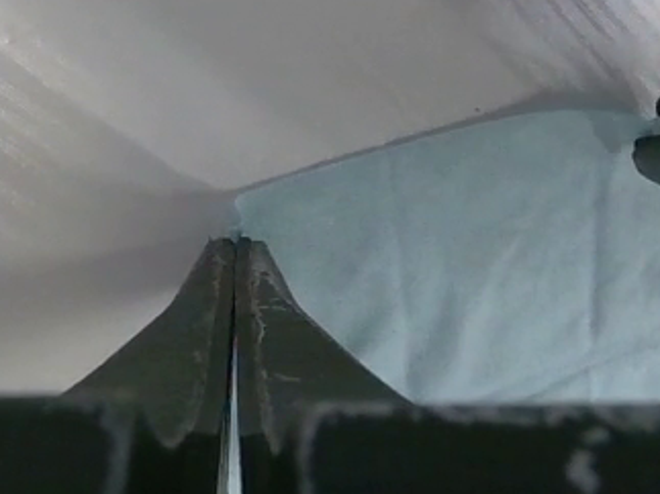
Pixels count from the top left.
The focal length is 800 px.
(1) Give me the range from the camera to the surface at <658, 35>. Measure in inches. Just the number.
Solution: 7.7
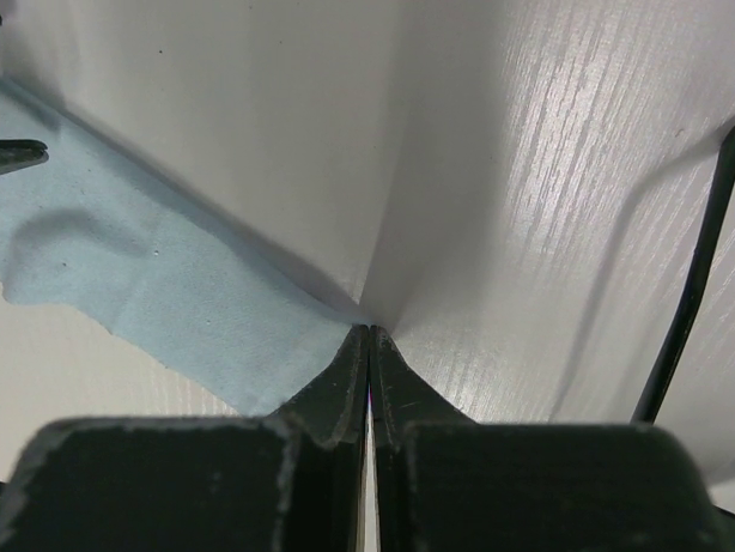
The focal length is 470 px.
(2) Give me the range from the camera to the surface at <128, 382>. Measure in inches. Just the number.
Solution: 7.7
